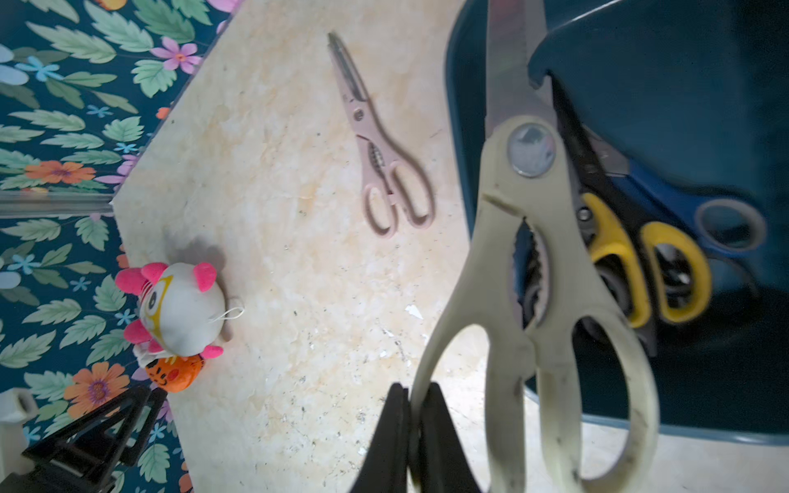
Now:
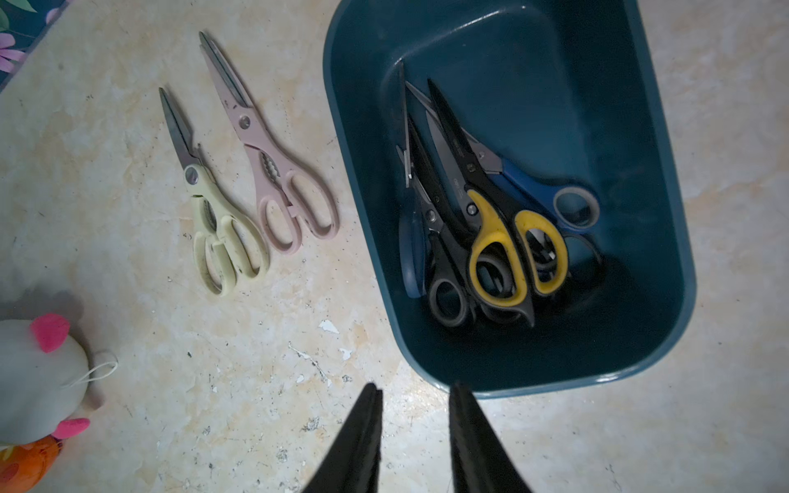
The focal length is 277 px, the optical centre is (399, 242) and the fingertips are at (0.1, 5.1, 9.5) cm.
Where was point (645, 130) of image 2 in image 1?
out of view
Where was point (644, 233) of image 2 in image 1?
out of view
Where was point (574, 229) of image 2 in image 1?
[723, 250]
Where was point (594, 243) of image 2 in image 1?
[750, 271]
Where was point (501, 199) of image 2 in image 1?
[625, 206]
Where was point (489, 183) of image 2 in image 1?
[610, 187]
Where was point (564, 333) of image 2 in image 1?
[693, 372]
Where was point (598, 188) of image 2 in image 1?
[768, 204]
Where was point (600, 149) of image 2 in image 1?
[778, 154]
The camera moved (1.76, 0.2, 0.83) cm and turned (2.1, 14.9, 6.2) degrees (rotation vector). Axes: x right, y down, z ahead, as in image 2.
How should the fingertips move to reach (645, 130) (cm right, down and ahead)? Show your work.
In image 1: out of view, so can't triangulate
Depth ≈ 14.0 cm
Right of the camera ≈ 12.5 cm
Down from the camera ≈ -5.3 cm
From the fingertips = (right, down, depth) − fingertips = (12.5, -5.3, 14.0) − (0.1, 5.1, 9.5) = (12.4, -10.4, 4.5) cm
Between the fingers? no
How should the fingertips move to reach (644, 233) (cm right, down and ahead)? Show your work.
In image 1: out of view, so can't triangulate
Depth ≈ 16.1 cm
Right of the camera = (x − centre x) × depth / focal length = (644 − 399) × 16.1 / 277 = 14.2 cm
Down from the camera = (y − centre y) × depth / focal length = (233 − 242) × 16.1 / 277 = -0.5 cm
From the fingertips = (right, down, depth) − fingertips = (14.2, -0.5, 16.1) − (0.1, 5.1, 9.5) = (14.1, -5.6, 6.6) cm
Between the fingers? no
